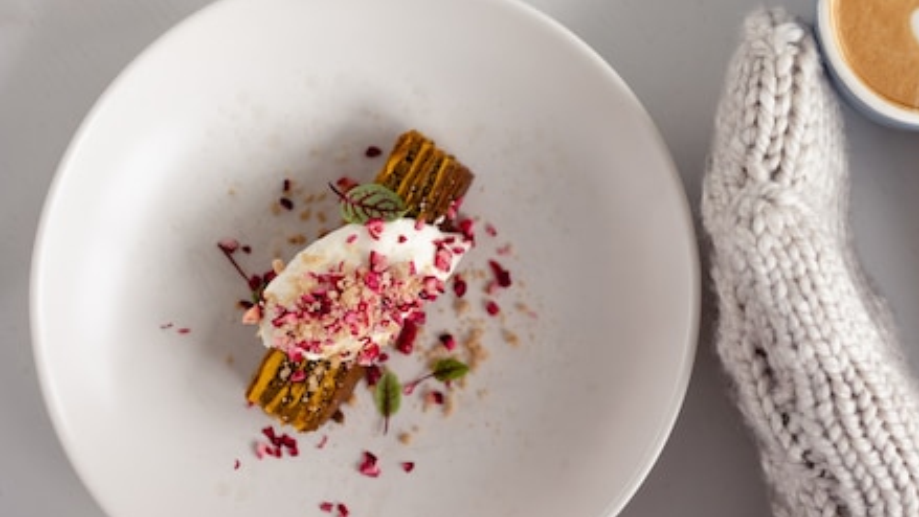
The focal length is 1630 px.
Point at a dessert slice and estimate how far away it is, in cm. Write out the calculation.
Pixel: (359, 289)
Edge pixels: (269, 413), (455, 158)
Apparent size = sqrt((455 - 269)^2 + (413 - 158)^2) = 316 px
Physical size: about 11.3 cm
Depth = focal length * physical size / apparent size = 1630 * 11.3 / 316 = 58.3 cm
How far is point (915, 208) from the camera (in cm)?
63.4
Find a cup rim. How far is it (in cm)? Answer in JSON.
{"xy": [905, 111], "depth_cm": 57.5}
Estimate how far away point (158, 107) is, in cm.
59.6
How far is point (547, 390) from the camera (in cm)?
61.3
